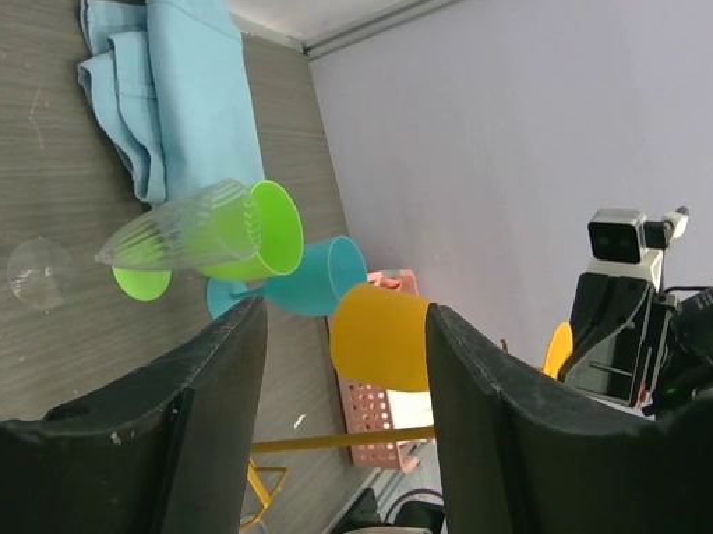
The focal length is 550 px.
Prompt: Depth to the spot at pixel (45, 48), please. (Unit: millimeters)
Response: roughly 487 millimeters

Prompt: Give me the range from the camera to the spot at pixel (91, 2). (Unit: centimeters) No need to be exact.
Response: roughly 52 centimeters

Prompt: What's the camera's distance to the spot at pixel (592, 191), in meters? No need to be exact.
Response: roughly 0.86 meters

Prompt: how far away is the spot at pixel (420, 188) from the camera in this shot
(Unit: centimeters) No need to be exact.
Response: roughly 97 centimeters

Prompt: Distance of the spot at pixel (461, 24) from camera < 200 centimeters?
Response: yes

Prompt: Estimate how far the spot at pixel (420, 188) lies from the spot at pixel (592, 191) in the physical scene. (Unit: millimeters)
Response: roughly 282 millimeters

